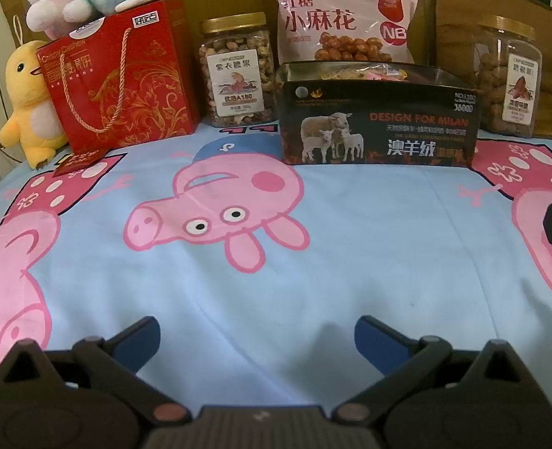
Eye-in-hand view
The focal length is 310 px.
If you measured from the camera, would point (x=485, y=190) or the blue Peppa Pig sheet at pixel (x=337, y=252) be closer?
The blue Peppa Pig sheet at pixel (x=337, y=252) is the nearer one.
Say the depth of the pink snack bag. Report lengths in centimetres.
About 34.7 cm.
Range to the yellow plush duck? Report lengths in centimetres.
Close to 34.2 cm.
